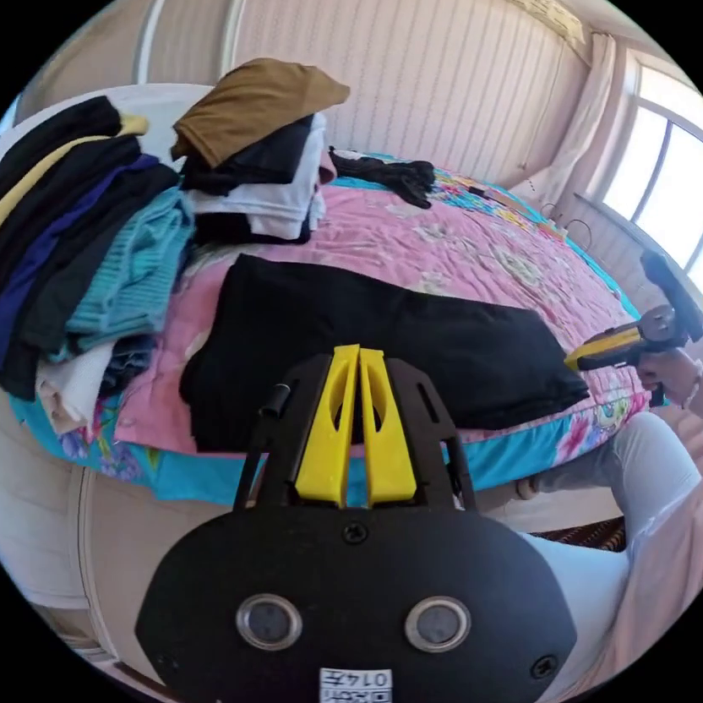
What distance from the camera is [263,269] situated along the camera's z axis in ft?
1.084

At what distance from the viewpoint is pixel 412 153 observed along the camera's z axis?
1.646 meters

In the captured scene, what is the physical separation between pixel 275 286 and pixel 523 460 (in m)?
0.501

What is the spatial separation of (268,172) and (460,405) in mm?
485

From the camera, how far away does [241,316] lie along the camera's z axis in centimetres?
30.3

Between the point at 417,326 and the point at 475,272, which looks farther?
the point at 475,272

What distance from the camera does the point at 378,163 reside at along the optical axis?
1106 millimetres

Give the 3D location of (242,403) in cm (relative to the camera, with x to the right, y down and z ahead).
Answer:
(-12.3, 5.9, 25.0)

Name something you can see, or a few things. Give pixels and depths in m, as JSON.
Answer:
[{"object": "black pants", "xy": [378, 339], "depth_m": 0.331}]

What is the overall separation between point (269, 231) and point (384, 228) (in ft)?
1.037

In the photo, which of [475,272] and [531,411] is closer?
[531,411]

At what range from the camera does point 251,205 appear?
36.5cm

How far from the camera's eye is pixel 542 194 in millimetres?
1597

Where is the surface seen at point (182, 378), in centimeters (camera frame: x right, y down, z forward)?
(-20.6, 3.3, 24.6)

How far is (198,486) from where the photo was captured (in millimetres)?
257

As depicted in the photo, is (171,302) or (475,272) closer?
(171,302)

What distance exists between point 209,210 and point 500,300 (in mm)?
627

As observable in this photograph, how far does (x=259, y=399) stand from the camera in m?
0.257
